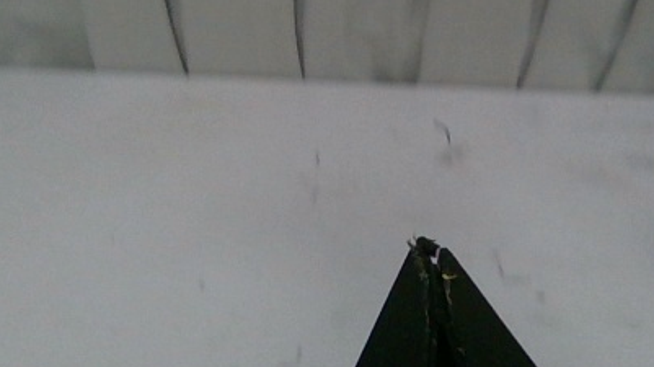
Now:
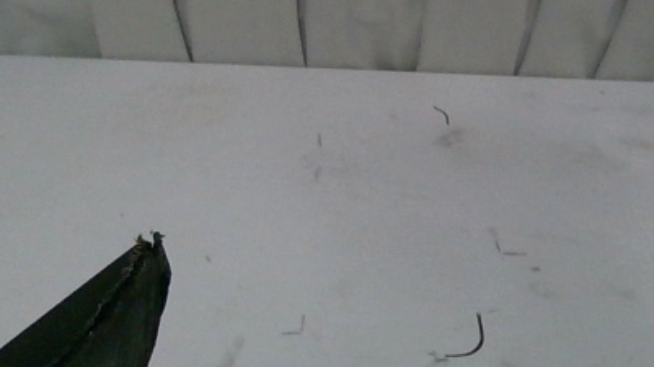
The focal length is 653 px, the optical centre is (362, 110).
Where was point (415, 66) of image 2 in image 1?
[415, 79]
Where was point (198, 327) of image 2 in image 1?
[190, 359]
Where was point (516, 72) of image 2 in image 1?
[518, 86]
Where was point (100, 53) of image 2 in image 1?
[92, 65]
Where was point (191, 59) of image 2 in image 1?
[186, 72]
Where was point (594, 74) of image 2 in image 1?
[598, 87]
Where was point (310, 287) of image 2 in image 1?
[307, 316]
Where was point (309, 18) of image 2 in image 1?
[306, 31]
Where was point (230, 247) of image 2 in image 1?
[225, 272]
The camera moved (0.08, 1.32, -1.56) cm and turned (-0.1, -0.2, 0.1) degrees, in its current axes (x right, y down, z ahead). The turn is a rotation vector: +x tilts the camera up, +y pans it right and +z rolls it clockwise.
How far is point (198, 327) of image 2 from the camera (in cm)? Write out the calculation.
Same point in image 1: (190, 359)
Lens distortion: small
With the camera's turn undone = (190, 359) rotated by (0.1, 0.2, -0.1) degrees = (193, 358)
Parallax in y = 358 − 327 = 31 px
Pixels from centre = 358 − 110 = 248 px
Depth = (focal length × move down − pixels from centre × move ahead) / parallax = (653 × 1.32 − 248 × (-1.56)) / 31 = (861.96 − (-386.88)) / 31 = 1248.84 / 31 = 40.3 cm
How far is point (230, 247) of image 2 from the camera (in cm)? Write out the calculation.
Same point in image 1: (225, 272)
Lens distortion: small
With the camera's turn undone = (225, 272) rotated by (0.1, 0.2, -0.1) degrees = (228, 271)
Parallax in y = 271 − 247 = 24 px
Pixels from centre = 271 − 110 = 161 px
Depth = (focal length × move down − pixels from centre × move ahead) / parallax = (653 × 1.32 − 161 × (-1.56)) / 24 = (861.96 − (-251.16)) / 24 = 1113.12 / 24 = 46.4 cm
